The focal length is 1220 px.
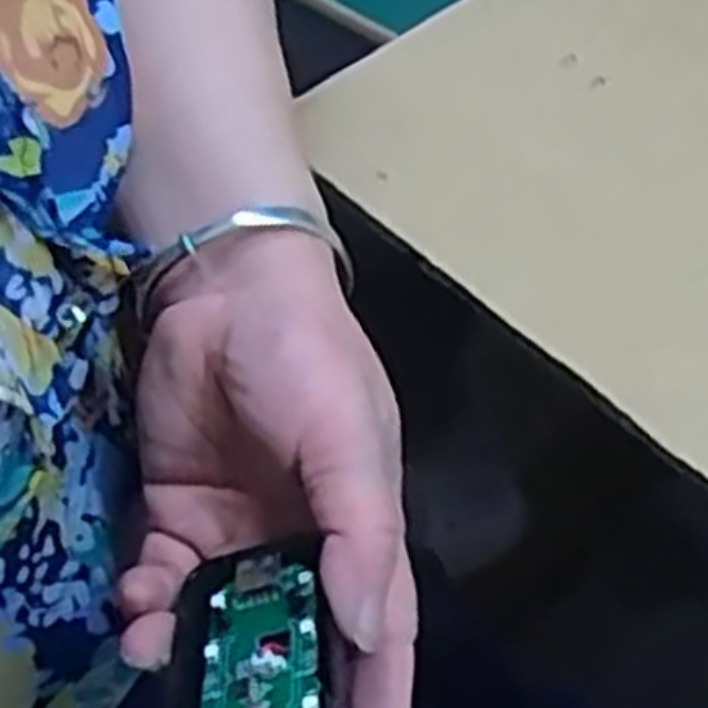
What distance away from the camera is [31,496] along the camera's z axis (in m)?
0.348

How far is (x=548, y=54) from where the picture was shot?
44.0 cm

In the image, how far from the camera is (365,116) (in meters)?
0.414

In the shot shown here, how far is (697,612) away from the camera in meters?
1.230

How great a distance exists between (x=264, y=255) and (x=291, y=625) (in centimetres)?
10.0

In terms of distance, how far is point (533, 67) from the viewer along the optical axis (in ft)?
1.435

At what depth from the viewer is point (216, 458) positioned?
337 mm

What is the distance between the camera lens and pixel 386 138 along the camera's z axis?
1.349ft

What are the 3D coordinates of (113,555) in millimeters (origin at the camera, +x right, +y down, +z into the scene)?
(-75, 63, 374)

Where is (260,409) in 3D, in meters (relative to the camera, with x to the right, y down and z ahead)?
(-0.024, 0.014, 0.310)

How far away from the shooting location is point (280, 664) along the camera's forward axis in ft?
0.972

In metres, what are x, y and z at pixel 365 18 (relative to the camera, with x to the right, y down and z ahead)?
(0.004, -0.125, 0.461)

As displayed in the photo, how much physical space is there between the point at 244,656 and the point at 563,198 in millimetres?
186

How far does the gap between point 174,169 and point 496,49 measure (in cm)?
14.9

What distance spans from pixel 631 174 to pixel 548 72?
0.177 ft

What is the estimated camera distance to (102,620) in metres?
0.376
